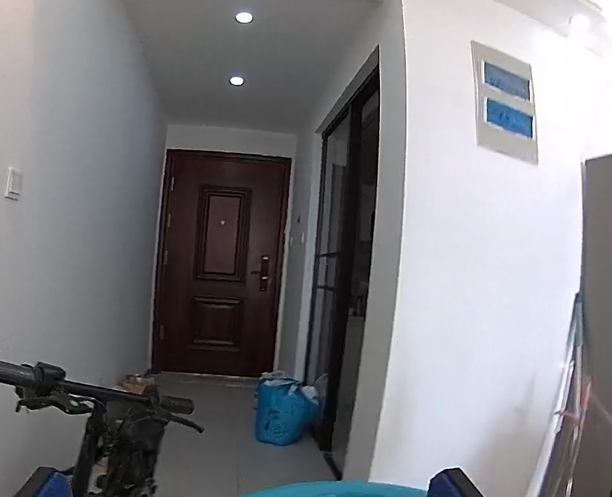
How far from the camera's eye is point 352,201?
2512 millimetres

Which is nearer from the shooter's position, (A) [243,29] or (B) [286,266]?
(A) [243,29]

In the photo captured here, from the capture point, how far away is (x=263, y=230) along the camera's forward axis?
418.4 cm

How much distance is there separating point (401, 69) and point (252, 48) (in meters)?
1.274

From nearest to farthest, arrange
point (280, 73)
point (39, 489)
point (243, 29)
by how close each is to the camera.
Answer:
point (39, 489), point (243, 29), point (280, 73)

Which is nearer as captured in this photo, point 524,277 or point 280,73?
point 524,277

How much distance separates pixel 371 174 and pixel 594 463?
1792 millimetres

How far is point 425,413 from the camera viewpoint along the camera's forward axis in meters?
1.528

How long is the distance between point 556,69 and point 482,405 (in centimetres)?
163.1

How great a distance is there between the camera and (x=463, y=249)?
5.187ft

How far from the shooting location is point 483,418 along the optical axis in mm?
1575

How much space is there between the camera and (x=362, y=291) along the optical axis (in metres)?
2.353

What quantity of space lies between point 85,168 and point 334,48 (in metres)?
1.599

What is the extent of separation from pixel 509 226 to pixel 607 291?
53.4 cm

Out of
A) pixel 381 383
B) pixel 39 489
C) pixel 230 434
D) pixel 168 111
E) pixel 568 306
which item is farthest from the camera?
pixel 168 111

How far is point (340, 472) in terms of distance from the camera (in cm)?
217.7

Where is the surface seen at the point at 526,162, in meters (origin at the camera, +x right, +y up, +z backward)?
(0.938, 0.407, -1.658)

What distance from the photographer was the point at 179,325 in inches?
156.76

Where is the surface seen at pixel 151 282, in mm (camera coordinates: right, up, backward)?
(-1425, -290, -3822)

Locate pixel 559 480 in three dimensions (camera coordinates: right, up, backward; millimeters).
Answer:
(1133, -894, -1415)

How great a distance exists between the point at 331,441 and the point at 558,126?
7.149 ft

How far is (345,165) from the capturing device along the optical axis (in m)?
2.668

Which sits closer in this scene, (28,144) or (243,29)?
(28,144)
